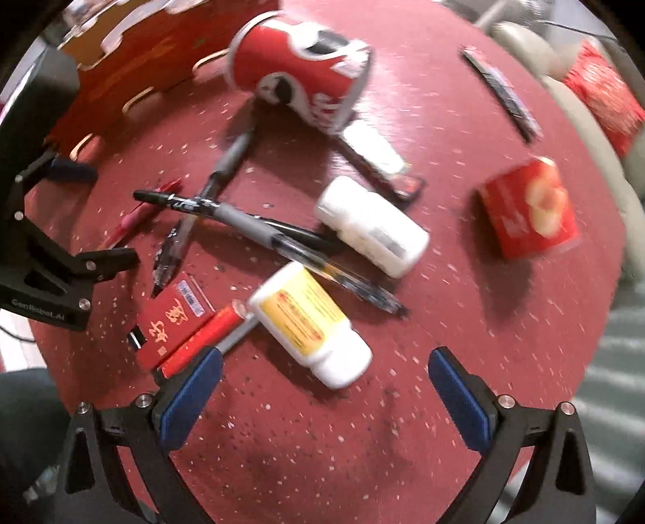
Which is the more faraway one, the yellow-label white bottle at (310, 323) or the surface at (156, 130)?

the surface at (156, 130)

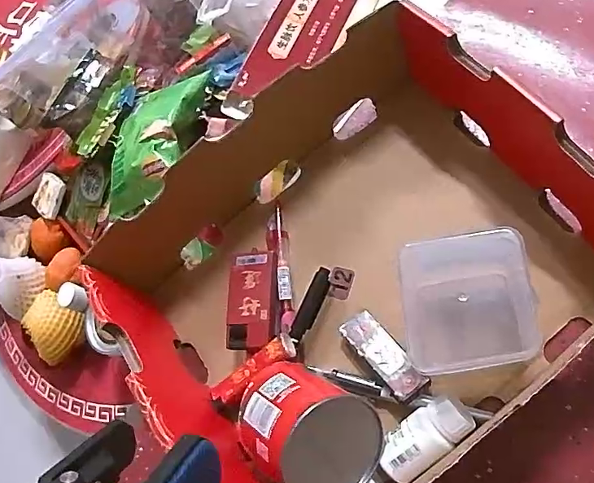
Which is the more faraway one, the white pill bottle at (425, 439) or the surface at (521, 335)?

the white pill bottle at (425, 439)

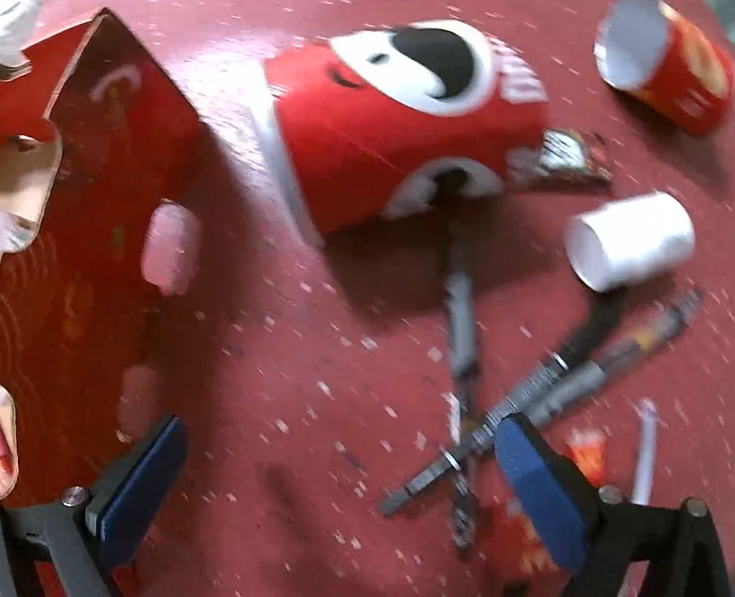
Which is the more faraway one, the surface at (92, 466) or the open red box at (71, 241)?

the surface at (92, 466)

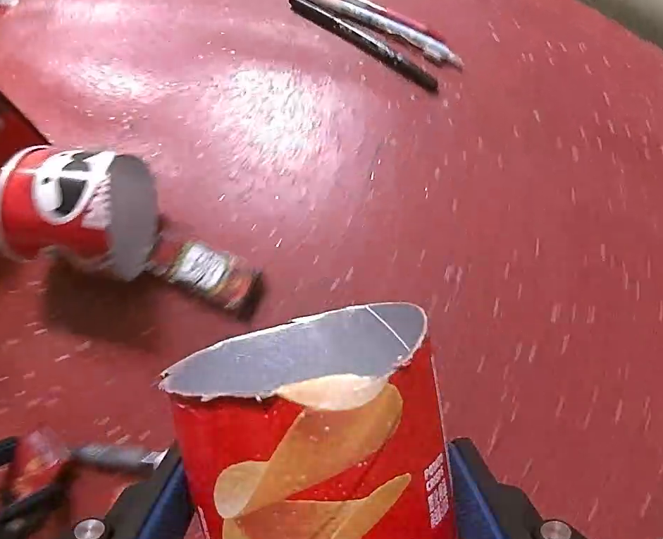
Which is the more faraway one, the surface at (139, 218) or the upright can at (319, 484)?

the surface at (139, 218)

